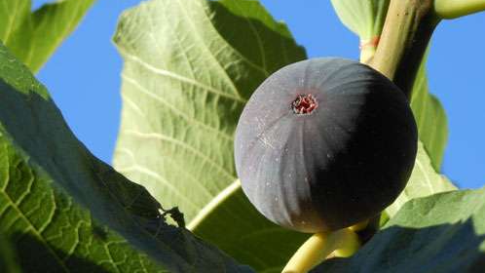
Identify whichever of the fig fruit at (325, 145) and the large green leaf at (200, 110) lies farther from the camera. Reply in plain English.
I'd go with the large green leaf.

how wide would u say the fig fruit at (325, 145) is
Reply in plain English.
I'd estimate 4.4 cm.

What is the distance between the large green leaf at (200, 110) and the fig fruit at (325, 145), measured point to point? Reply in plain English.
Straight line: 13.3 cm.

